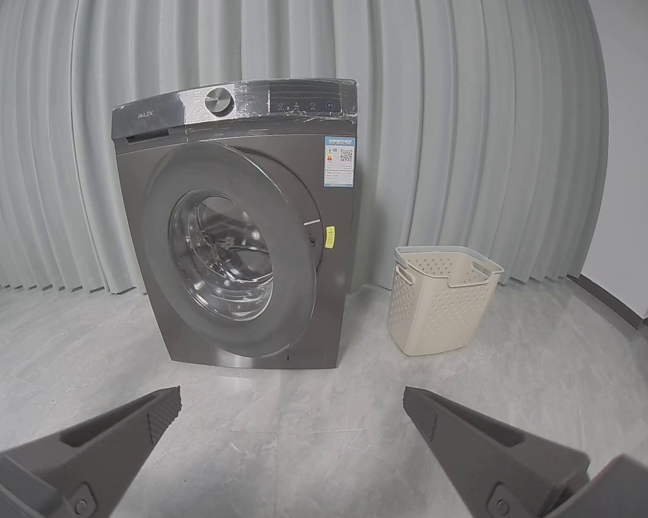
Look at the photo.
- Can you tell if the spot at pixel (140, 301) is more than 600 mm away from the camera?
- yes
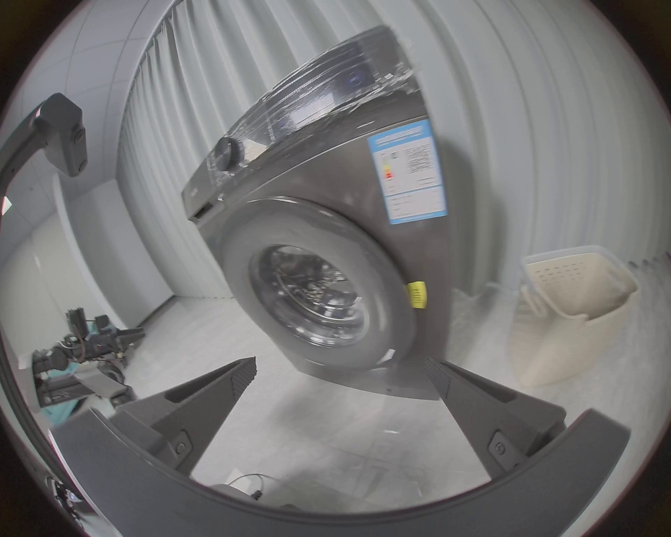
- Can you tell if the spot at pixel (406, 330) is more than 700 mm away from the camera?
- no
